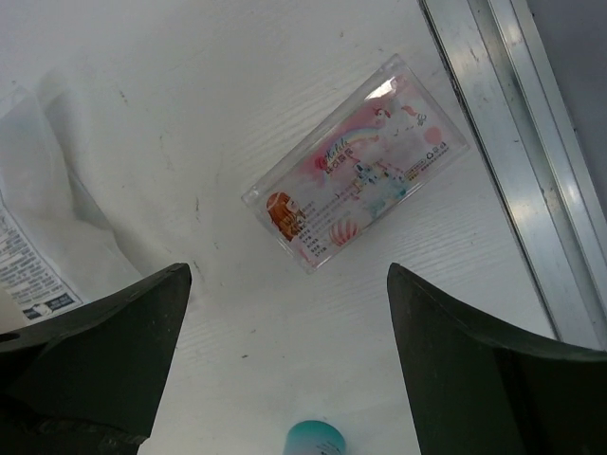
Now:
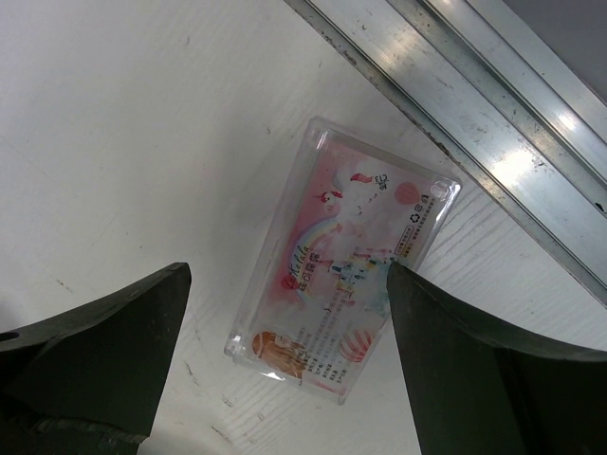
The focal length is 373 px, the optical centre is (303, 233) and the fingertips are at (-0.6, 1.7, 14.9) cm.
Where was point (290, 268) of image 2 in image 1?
[327, 152]
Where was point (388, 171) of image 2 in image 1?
[429, 114]
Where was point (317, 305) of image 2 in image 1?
[331, 189]
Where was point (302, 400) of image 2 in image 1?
[280, 260]
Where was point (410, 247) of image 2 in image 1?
[416, 175]
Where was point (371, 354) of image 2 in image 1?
[350, 243]
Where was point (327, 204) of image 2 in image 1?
[377, 117]
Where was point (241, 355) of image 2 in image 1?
[254, 205]
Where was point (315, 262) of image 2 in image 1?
[347, 156]
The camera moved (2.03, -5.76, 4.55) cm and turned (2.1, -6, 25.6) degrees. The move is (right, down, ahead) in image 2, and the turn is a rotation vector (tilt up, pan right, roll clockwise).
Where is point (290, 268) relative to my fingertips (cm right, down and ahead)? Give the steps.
Same point in image 1: (327, 152)
Lens distortion: small
With the camera's turn undone = (327, 152) rotated by (-2.1, 6, -25.6) degrees = (330, 154)
Shift in y = 154 - 268 = -114 px
Pixels from centre = 154 - 233 = -79 px
Depth = (focal length * move down - pixels from centre * move ahead) / shift = (373 * (-5.76) - (-79) * 4.55) / (-114) = (-2148.48 - (-359.45)) / (-114) = -1789.03 / (-114) = 15.7 cm
Right of the camera = (x - centre x) * depth / focal length = (290 - 303) * 15.7 / 373 = -0.5 cm
Down from the camera = (y - centre y) * depth / focal length = (268 - 233) * 15.7 / 373 = 1.5 cm
Offset = (right, down, depth) - fingertips = (-0.5, 1.5, 15.7) - (-0.6, 1.7, 14.9) = (0.1, -0.2, 0.8) cm
Between the fingers? maybe
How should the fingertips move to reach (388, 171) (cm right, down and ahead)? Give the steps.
Same point in image 1: (429, 114)
Lens distortion: small
With the camera's turn undone = (429, 114) rotated by (-2.1, 6, -25.6) degrees = (408, 73)
Shift in y = 73 - 171 = -98 px
Pixels from centre = 73 - 233 = -160 px
Depth = (focal length * move down - pixels from centre * move ahead) / shift = (373 * (-5.76) - (-160) * 4.55) / (-98) = (-2148.48 - (-728)) / (-98) = -1420.48 / (-98) = 14.5 cm
Right of the camera = (x - centre x) * depth / focal length = (388 - 303) * 14.5 / 373 = 3.3 cm
Down from the camera = (y - centre y) * depth / focal length = (171 - 233) * 14.5 / 373 = -2.4 cm
Offset = (right, down, depth) - fingertips = (3.3, -2.4, 14.5) - (-0.6, 1.7, 14.9) = (3.9, -4.1, -0.4) cm
Between the fingers? no
